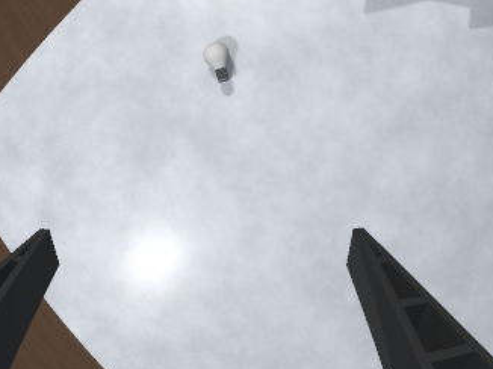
For the TCP to aim directly at the bulb, the required in-plane correction is 1 millimeter to the right and 13 millimeters up.
Depth-wise, along the approach, the bulb lies in front of the fingers by 265 millimeters.
